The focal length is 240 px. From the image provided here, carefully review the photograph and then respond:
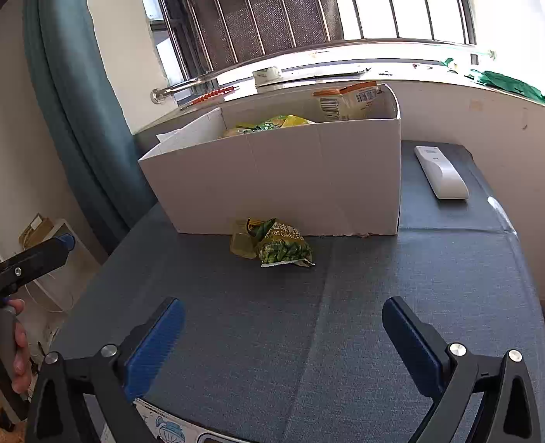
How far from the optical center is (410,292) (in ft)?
0.548

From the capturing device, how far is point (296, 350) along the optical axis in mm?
159

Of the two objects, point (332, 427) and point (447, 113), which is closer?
point (332, 427)

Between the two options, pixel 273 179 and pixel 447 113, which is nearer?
pixel 273 179

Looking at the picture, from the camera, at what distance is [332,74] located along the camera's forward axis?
44.8 centimetres

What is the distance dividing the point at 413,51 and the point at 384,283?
35.40 inches

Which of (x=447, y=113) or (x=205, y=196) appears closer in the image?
(x=205, y=196)

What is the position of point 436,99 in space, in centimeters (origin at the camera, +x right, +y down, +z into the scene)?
(29.1, -22.4, 31.5)

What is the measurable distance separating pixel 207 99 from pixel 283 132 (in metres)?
0.656

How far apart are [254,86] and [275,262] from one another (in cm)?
61.6

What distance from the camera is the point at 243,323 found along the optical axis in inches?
7.41

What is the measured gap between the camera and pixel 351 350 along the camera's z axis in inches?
5.77

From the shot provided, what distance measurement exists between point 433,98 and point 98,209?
94.7cm

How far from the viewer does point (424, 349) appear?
0.061 m

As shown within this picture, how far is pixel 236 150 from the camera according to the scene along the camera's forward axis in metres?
0.205

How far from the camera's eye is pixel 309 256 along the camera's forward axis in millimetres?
217

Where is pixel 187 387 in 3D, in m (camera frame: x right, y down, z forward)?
(-0.070, 0.132, 0.149)

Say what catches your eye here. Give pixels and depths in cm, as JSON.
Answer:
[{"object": "green packet", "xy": [283, 247], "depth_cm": 19.9}, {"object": "jelly cup", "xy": [243, 242], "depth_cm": 24.0}, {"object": "box", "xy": [285, 179], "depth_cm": 21.1}]
